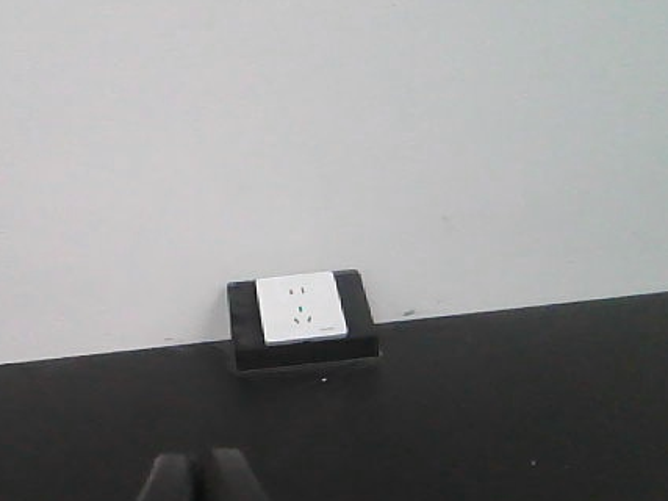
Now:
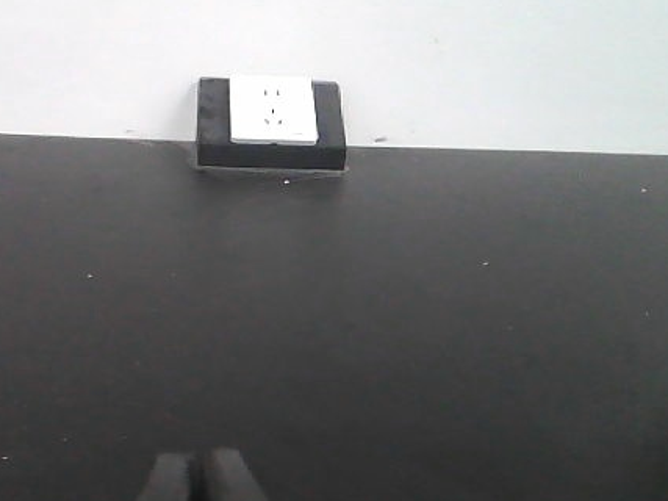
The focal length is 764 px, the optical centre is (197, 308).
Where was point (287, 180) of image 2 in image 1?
[324, 377]
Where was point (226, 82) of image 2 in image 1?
[252, 284]
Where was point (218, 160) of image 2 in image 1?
[255, 363]
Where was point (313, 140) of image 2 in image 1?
[344, 332]
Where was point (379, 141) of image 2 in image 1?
[407, 315]
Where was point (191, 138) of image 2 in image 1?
[227, 338]
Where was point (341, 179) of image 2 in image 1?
[377, 365]
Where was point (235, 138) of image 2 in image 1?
[269, 341]
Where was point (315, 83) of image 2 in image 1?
[336, 274]
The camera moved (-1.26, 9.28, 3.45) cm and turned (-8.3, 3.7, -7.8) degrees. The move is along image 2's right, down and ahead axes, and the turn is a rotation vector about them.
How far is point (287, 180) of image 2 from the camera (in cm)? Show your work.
Match in image 1: (324, 377)
Lens distortion: small
Corrected for the turn = (324, 377) rotated by (8.3, -3.7, 7.8) degrees = (271, 279)
Shift in y = 279 - 180 = 99 px
Pixels from centre = 279 - 308 = -29 px
Depth = (focal length * move down - pixels from centre * move ahead) / shift = (764 * 9.28 - (-29) * 3.45) / 99 = (7089.92 - (-100.05)) / 99 = 7189.97 / 99 = 72.6 cm
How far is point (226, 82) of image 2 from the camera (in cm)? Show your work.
Match in image 1: (252, 284)
Lens distortion: small
Corrected for the turn = (252, 284) rotated by (8.3, -3.7, 7.8) degrees = (213, 177)
Shift in y = 177 - 82 = 95 px
Pixels from centre = 177 - 308 = -131 px
Depth = (focal length * move down - pixels from centre * move ahead) / shift = (764 * 9.28 - (-131) * 3.45) / 95 = (7089.92 - (-451.95)) / 95 = 7541.87 / 95 = 79.4 cm
